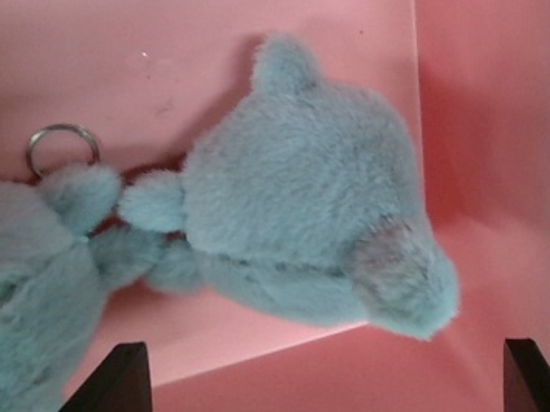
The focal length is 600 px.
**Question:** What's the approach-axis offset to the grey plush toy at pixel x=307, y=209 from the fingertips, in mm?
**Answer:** 30 mm

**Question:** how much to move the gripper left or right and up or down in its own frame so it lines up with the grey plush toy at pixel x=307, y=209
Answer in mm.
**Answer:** 7 mm to the left, 32 mm up

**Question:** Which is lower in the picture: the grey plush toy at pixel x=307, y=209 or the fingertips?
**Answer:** the fingertips

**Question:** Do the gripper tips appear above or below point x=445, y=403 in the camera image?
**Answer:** above

